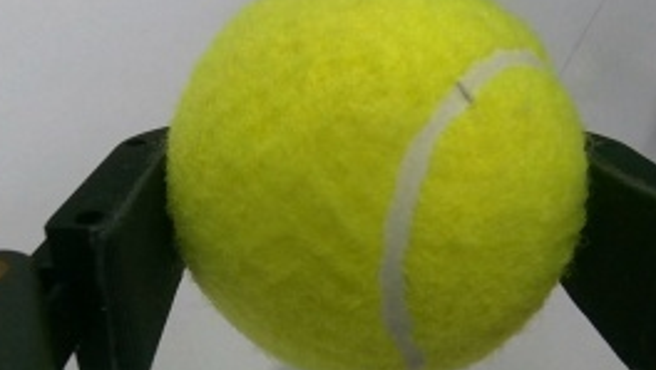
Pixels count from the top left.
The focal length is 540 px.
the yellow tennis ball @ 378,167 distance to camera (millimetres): 70
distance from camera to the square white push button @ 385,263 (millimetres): no square white push button in view
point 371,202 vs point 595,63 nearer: point 371,202
